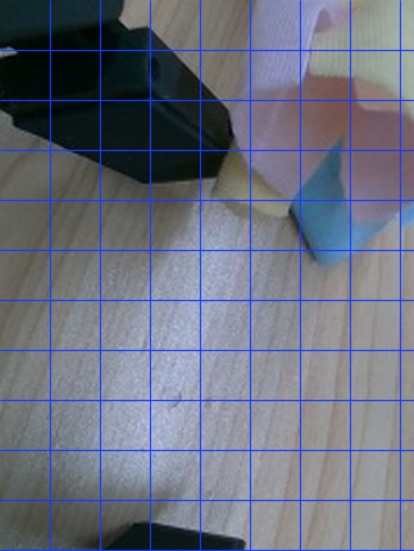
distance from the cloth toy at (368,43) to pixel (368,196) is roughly 2.5 cm
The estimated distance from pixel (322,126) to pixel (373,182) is 1.2 cm.
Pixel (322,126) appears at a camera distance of 7.9 cm.
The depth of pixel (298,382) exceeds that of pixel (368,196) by 3.9 cm.
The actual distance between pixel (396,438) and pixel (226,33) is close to 10.9 cm.
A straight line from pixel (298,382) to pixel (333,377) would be 1.1 cm long.
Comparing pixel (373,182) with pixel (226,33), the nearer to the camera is pixel (373,182).
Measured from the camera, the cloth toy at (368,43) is 6.1 cm away.
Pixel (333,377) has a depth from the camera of 12.3 cm.
